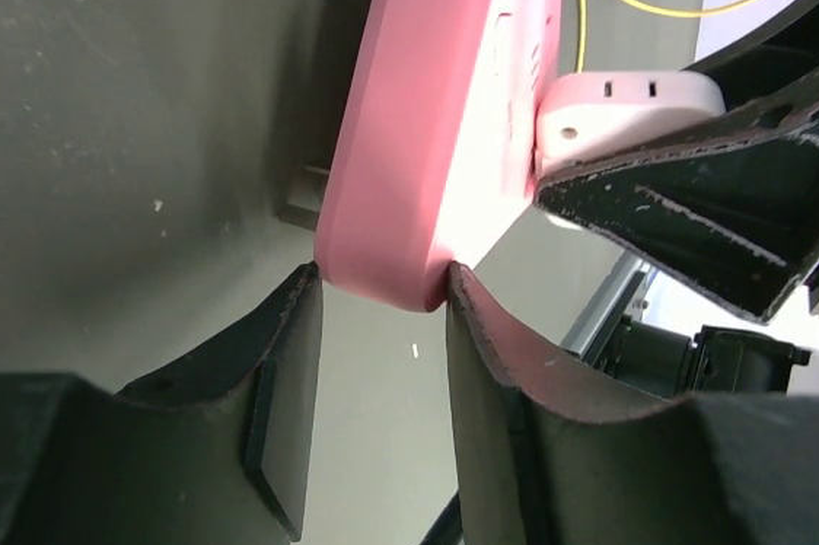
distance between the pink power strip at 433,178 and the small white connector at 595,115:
8 cm
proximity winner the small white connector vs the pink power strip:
The pink power strip
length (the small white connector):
5 cm
